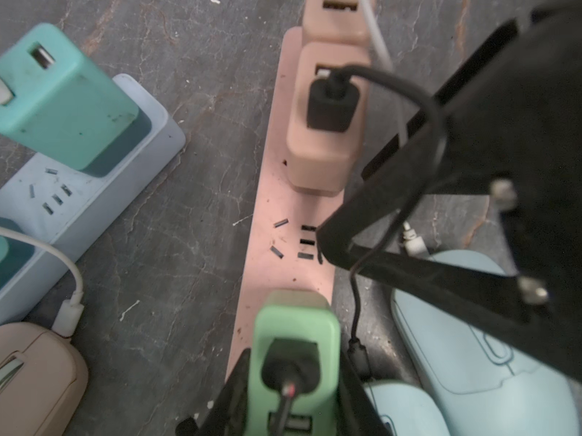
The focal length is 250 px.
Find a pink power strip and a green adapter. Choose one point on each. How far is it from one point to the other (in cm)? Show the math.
Pink power strip: pixel (282, 267), depth: about 11.6 cm
Green adapter: pixel (71, 115), depth: about 9.8 cm
Gap across the image: about 10.3 cm
Depth gap = 11.6 - 9.8 = 1.8 cm
Straight-line distance = sqrt(gap across the image^2 + depth gap^2) = sqrt(10.3^2 + 1.8^2) = 10.5 cm
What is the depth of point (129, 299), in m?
0.15
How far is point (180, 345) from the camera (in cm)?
14.3
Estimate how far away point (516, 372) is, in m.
0.10
